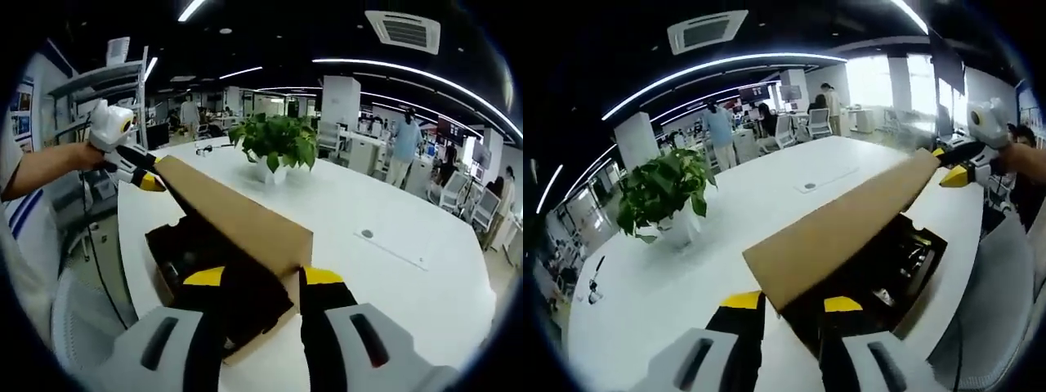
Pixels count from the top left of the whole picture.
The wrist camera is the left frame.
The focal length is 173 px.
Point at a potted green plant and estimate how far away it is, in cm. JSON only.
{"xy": [279, 139], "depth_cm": 61.7}
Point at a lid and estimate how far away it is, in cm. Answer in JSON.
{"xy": [237, 217], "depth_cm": 14.1}
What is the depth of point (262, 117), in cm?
66.1
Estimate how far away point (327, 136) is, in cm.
308.3
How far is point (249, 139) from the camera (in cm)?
63.8
